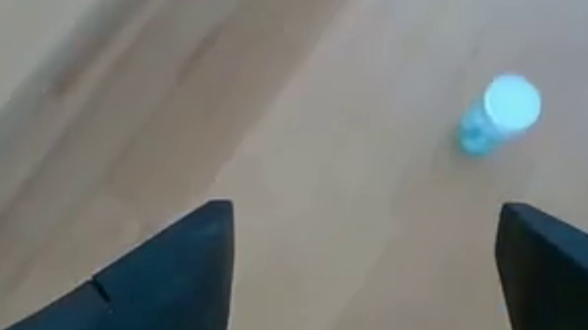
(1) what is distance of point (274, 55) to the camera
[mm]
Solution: 365 mm.
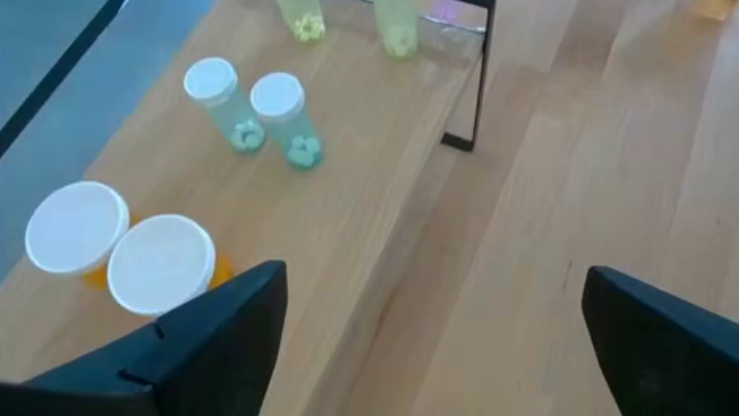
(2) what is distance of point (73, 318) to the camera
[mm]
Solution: 291 mm.
